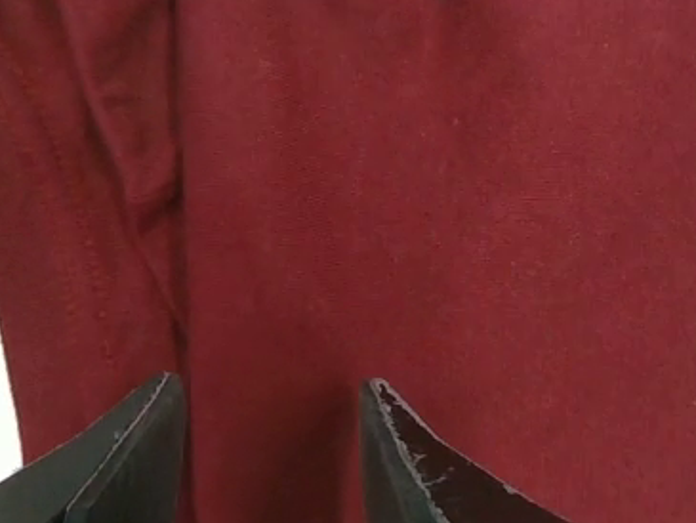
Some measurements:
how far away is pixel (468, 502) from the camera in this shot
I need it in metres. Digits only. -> 0.086
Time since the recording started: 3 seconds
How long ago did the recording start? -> 3 seconds ago
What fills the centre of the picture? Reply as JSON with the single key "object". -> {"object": "dark red cloth"}
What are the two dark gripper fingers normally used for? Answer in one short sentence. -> They are used to grasp and hold objects.
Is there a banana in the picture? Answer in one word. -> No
